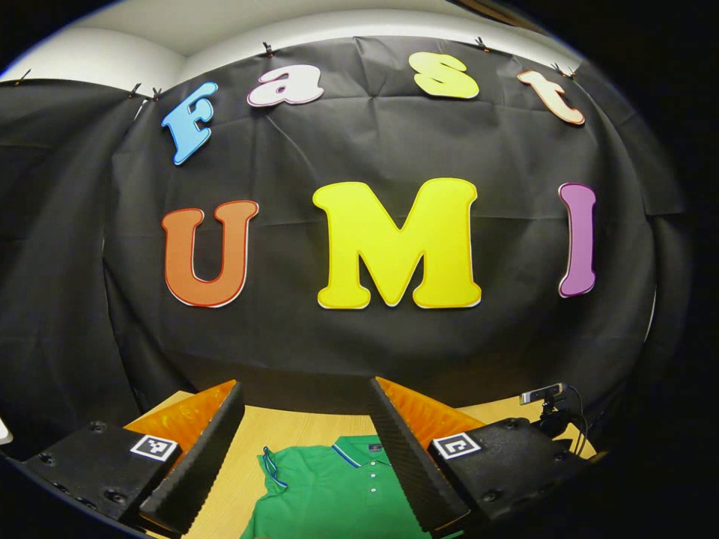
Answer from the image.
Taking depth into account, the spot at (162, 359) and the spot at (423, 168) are 810 millimeters apart.
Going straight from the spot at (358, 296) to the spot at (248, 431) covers 438 millimeters.
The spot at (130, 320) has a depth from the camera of 416 millimeters.
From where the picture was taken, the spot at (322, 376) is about 458 millimeters away.
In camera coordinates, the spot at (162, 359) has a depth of 436 millimeters.
